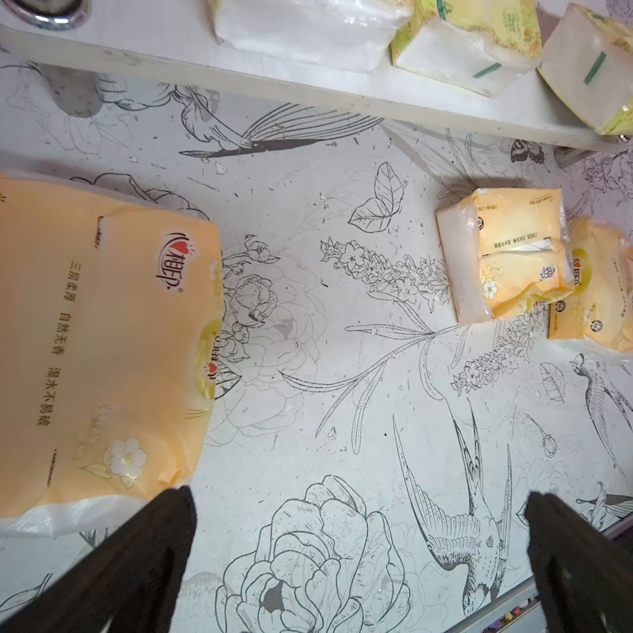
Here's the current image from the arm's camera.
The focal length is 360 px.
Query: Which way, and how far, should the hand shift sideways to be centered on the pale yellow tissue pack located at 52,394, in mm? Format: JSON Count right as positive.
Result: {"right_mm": -123}
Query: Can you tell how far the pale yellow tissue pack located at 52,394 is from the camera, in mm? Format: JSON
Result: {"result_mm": 141}
